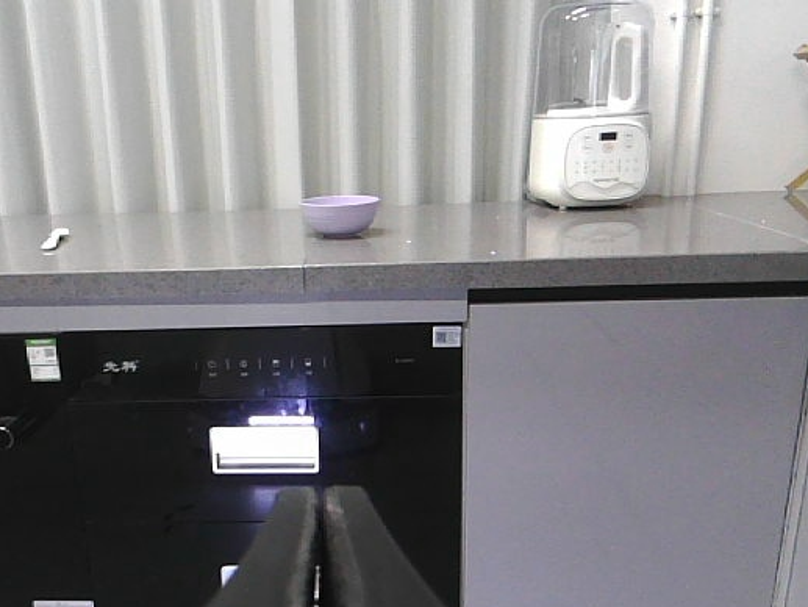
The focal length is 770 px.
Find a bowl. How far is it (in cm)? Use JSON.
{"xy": [332, 215], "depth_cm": 122.9}
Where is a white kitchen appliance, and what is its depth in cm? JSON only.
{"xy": [589, 141], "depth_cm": 138.5}
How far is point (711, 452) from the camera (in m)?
1.10
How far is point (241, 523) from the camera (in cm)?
119.8
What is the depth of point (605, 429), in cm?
110.6
